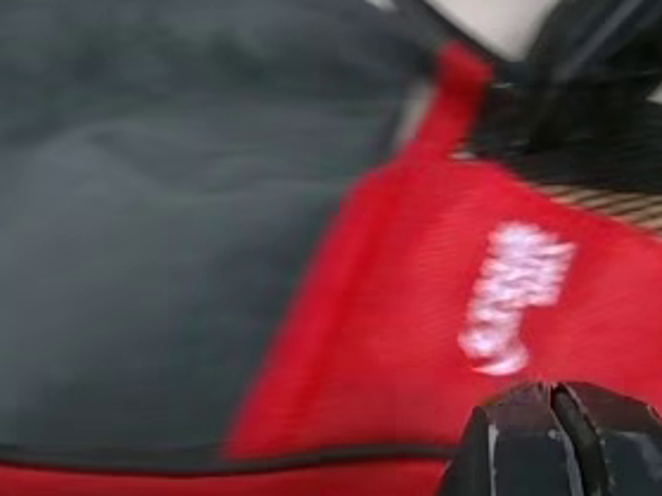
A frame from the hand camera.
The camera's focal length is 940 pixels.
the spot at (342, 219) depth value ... 21.1 cm
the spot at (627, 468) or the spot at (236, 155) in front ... The spot at (627, 468)
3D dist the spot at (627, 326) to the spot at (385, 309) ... 5.0 cm
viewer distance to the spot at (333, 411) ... 17.7 cm
